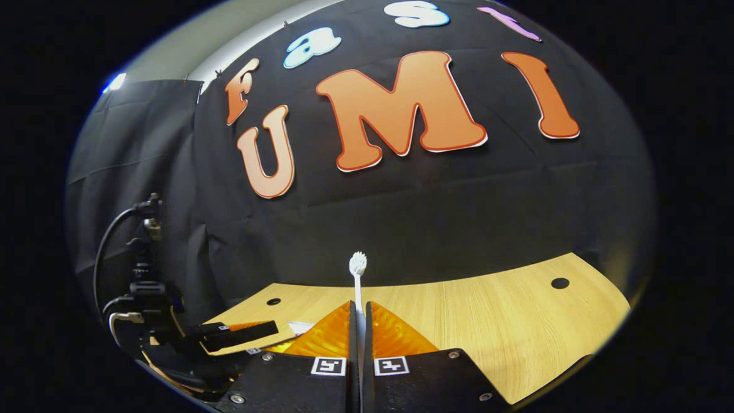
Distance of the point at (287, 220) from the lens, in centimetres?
about 56.2 cm
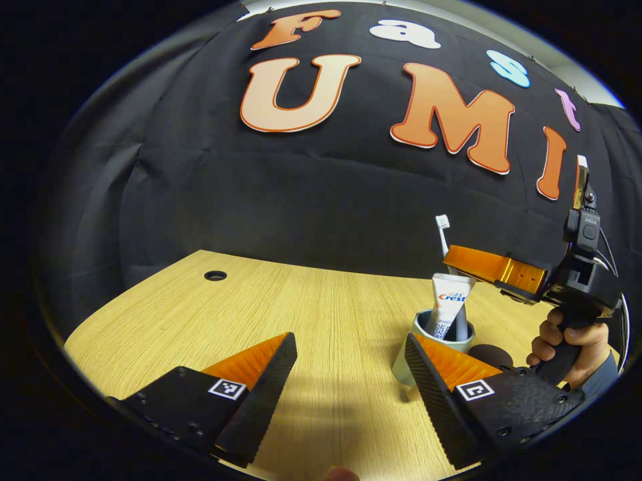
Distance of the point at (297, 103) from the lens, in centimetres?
about 44.6 cm
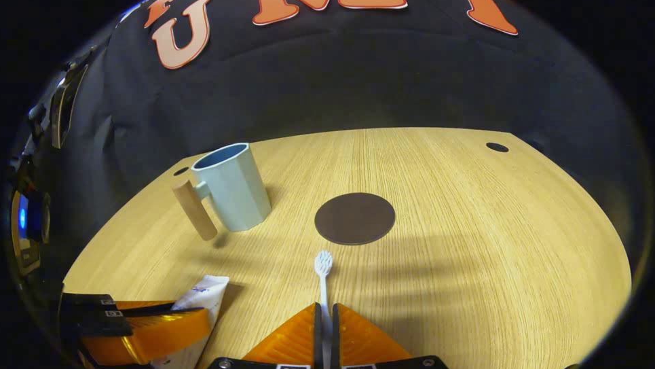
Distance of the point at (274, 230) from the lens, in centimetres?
about 22.2 cm
